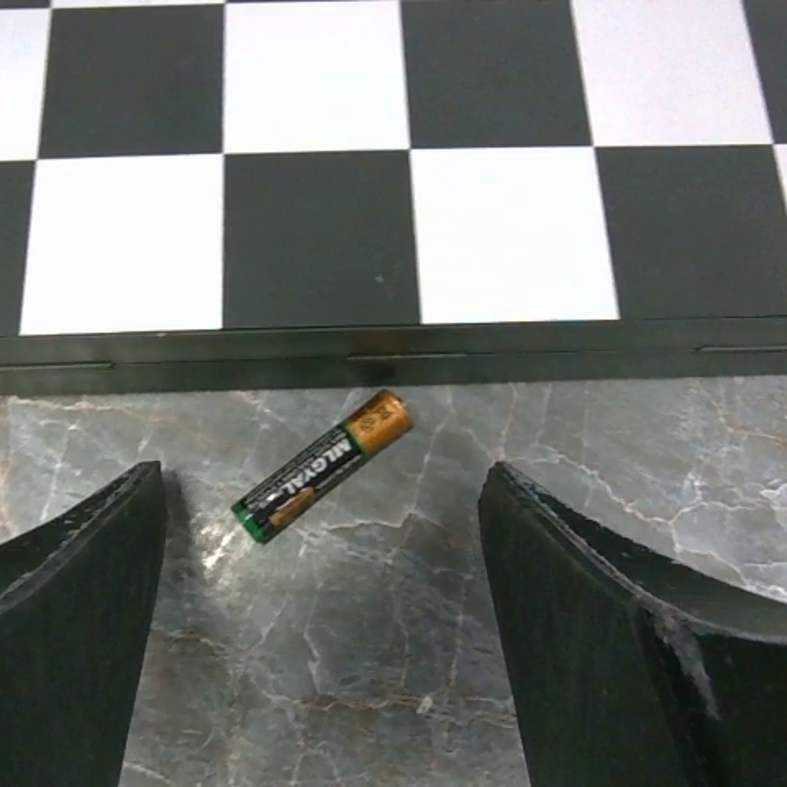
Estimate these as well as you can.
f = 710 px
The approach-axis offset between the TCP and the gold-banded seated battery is 0.7 cm.
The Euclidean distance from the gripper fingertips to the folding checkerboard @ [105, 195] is 7.0 cm.
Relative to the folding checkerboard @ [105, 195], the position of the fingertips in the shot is lower.
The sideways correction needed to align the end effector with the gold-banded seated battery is 0.9 cm right.
